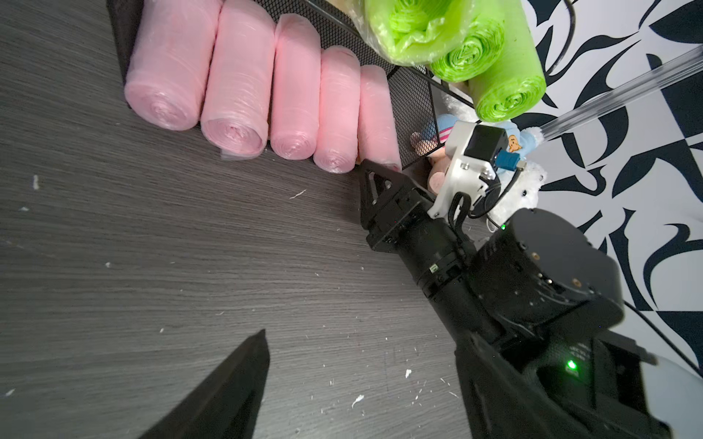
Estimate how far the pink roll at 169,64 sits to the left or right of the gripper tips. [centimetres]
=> 13.7 centimetres to the left or so.
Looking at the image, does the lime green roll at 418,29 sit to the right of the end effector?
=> yes
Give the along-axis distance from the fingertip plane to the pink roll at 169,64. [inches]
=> It's 5.6 inches.
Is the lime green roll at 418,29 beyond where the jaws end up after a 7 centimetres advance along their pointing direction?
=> yes
